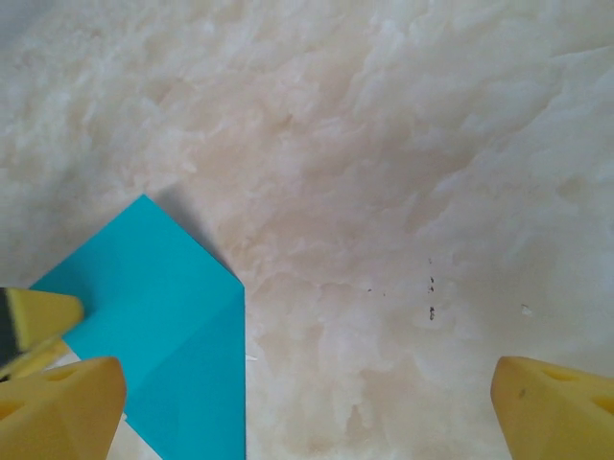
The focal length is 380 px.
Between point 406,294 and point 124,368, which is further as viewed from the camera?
point 124,368

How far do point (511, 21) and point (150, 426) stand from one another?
297 mm

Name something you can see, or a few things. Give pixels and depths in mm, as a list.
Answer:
- teal paper [163,316]: 233 mm

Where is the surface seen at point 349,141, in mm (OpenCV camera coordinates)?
(26, -56, 227)

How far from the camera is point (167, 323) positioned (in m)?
0.232

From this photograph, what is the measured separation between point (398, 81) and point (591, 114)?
3.86 inches

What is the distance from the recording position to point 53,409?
0.069 meters

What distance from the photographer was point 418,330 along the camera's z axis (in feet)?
0.600

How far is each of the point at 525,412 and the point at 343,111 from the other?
19.3cm

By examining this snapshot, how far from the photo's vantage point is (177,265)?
24.5 cm

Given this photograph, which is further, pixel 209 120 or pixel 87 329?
pixel 209 120

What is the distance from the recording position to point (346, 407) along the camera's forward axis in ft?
0.624

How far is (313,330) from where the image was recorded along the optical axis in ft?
0.685

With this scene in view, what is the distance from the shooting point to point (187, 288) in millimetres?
239

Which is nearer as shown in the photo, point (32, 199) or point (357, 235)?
point (357, 235)

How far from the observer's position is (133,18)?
1.261 ft

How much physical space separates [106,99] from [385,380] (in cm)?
36.7

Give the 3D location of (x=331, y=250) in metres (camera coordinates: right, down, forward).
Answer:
(0.014, 0.009, 0.216)
